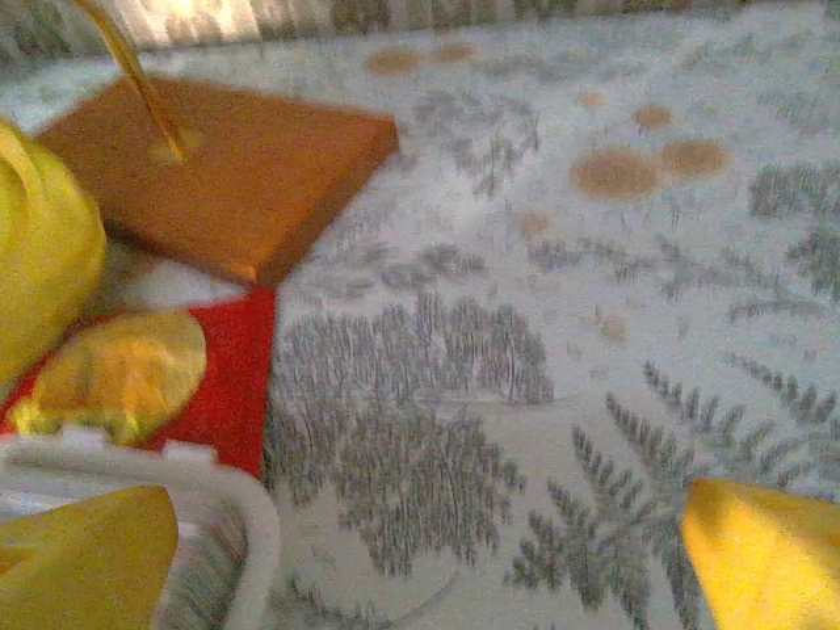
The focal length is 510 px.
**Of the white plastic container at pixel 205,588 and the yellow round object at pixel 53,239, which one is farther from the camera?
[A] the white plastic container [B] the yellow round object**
B

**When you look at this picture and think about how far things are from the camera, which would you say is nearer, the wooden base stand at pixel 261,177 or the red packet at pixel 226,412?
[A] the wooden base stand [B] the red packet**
B

